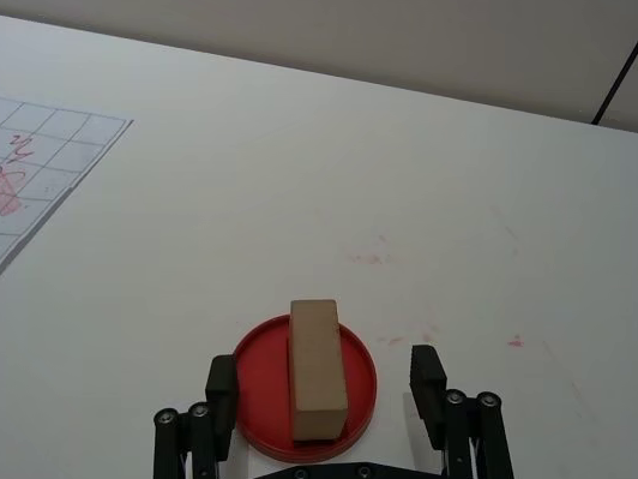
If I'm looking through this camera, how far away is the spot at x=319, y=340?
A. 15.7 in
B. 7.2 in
B
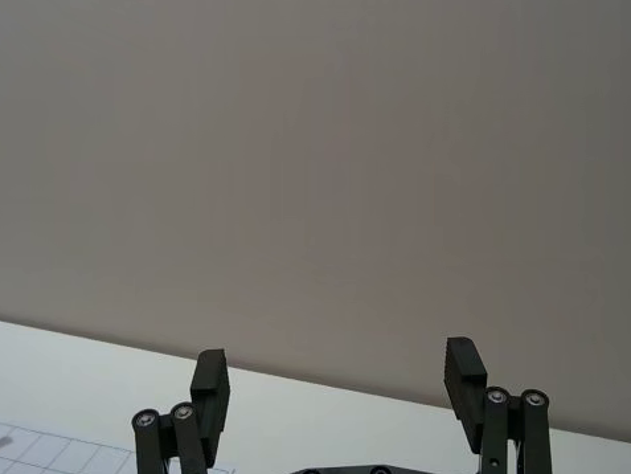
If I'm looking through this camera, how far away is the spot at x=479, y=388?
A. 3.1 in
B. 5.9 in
B
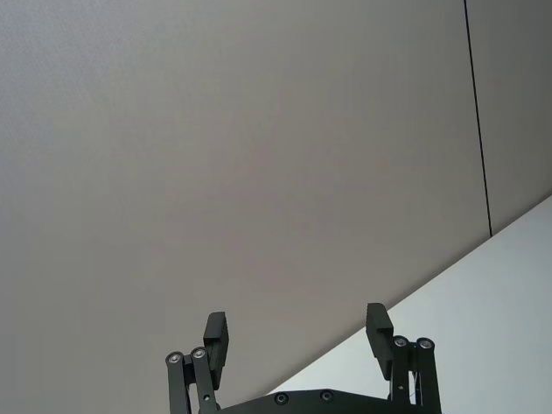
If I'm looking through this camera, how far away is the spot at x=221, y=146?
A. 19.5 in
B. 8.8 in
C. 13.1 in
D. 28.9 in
C
